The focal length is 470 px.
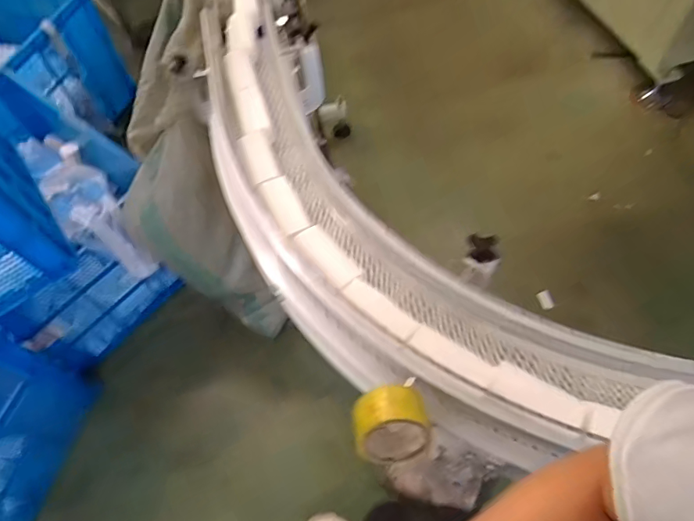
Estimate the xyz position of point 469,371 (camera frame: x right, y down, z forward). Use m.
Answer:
(0.166, 0.150, 0.639)

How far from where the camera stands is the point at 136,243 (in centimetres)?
128.8

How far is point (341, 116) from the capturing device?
6.171 ft

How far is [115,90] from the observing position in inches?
80.25

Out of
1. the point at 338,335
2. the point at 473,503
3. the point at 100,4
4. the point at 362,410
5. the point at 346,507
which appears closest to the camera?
the point at 362,410

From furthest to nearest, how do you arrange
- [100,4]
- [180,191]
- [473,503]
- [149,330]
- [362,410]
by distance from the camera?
1. [100,4]
2. [149,330]
3. [473,503]
4. [180,191]
5. [362,410]

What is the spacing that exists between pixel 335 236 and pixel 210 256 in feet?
1.834

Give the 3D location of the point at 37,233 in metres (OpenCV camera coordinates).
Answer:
(-0.685, -0.060, 1.045)

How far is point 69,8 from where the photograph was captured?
1772 mm

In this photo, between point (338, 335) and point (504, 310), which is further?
point (338, 335)

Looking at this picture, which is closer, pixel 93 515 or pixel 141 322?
pixel 93 515

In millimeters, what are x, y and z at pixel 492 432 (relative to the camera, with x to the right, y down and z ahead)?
(194, 230, 629)

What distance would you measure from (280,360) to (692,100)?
6.423 feet

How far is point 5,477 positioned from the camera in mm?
1259

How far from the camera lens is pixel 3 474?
4.115 ft

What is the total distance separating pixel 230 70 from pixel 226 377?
1.027 meters

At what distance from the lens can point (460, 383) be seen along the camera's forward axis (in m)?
0.570

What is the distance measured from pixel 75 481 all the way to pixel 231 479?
1.489 ft

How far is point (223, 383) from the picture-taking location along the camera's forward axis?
5.175 feet

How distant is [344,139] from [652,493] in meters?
1.837

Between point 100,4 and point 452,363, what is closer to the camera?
point 452,363

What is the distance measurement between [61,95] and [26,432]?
1.206 m

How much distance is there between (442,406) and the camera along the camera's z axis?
65.0 cm
